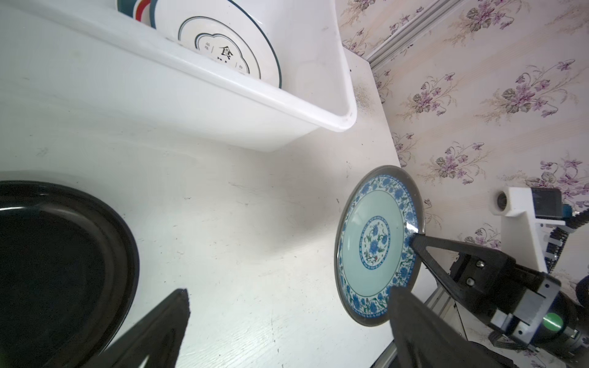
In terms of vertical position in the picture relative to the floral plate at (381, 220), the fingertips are further down.
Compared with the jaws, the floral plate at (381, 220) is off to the right.
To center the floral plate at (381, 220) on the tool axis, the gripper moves 101 millimeters to the right and 52 millimeters down.
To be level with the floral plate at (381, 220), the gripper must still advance 124 millimeters.
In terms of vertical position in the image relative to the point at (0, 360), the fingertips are further up.
